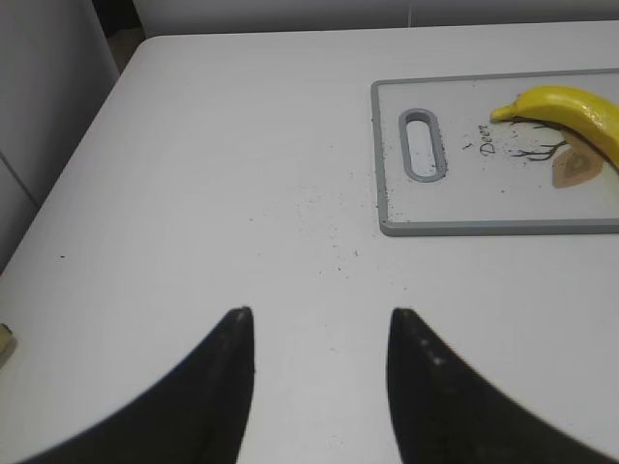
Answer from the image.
Left or right of the claw is the plastic banana at (574, 108)? Answer: right
Could you estimate how far the plastic banana at (574, 108) is from the camera? Answer: 456 mm
which way to nudge the arm for the cutting board at (455, 178), left or right Answer: right
